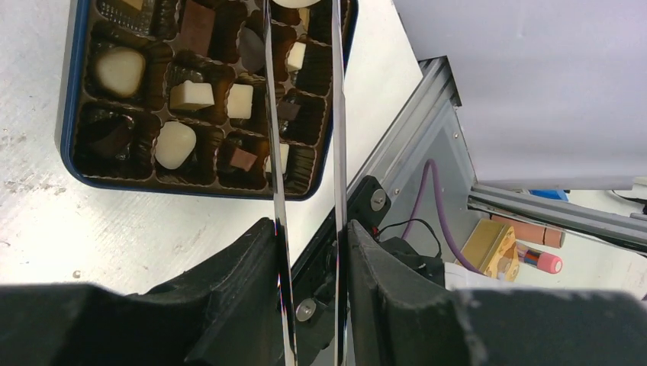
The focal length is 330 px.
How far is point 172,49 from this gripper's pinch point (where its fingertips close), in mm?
141

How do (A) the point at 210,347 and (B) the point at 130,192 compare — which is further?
(B) the point at 130,192

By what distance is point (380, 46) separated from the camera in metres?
0.386

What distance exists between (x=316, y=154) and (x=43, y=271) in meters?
0.215

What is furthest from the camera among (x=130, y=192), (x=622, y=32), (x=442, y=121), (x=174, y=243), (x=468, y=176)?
(x=468, y=176)

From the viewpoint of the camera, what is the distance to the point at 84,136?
0.194 metres

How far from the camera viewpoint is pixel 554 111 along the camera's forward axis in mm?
463

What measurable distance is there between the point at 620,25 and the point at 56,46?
0.508 m

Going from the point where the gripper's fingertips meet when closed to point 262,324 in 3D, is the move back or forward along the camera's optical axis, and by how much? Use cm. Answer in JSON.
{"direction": "back", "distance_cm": 3.9}

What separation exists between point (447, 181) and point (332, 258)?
287 mm

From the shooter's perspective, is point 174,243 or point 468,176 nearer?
point 174,243

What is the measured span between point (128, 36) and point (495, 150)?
56.5 cm

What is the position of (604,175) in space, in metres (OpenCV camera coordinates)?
(0.450, -0.018, 0.518)

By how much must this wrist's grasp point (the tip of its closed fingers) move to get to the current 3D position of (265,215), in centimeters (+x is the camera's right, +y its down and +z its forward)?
(-5.1, 1.2, 18.6)

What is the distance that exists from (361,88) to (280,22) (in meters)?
0.151

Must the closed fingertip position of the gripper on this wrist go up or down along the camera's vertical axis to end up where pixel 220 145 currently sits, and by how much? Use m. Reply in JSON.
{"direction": "up", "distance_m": 0.048}

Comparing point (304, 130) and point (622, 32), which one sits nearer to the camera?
point (304, 130)

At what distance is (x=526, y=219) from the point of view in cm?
59.3

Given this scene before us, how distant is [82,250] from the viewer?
235 millimetres

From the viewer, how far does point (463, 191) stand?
622 mm

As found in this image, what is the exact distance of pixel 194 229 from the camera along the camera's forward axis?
0.944 ft

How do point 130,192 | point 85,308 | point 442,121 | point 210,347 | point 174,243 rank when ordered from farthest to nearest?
1. point 442,121
2. point 174,243
3. point 130,192
4. point 210,347
5. point 85,308

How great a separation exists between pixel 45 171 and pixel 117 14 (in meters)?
0.110

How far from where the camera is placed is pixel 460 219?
639 mm

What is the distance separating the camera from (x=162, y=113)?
204mm

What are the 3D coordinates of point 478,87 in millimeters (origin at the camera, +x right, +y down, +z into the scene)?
(232, -149, 488)

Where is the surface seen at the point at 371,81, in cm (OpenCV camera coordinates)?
(5.9, -12.5, 39.1)
